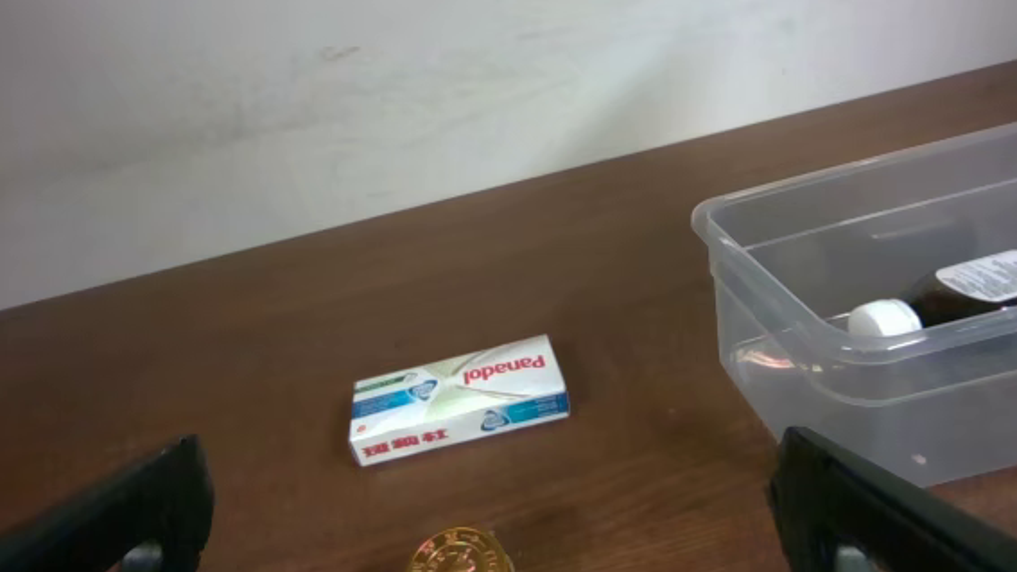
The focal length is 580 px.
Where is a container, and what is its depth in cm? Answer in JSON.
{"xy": [938, 398], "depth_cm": 21.9}
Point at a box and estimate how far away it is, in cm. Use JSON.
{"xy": [481, 395], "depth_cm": 32.6}
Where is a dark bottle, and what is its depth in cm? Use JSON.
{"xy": [1010, 278], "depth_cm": 30.1}
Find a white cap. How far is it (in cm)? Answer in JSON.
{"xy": [883, 318], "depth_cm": 28.5}
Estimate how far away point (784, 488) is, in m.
0.092
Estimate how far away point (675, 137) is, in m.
0.645
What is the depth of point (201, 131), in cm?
57.7
